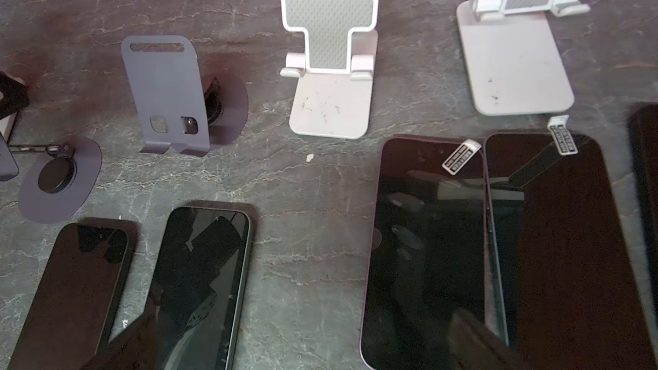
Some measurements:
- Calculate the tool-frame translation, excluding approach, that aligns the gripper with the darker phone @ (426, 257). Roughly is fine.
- right 8cm; down 5cm
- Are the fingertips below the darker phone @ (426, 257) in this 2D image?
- yes
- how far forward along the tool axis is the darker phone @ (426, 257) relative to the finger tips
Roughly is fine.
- 9cm
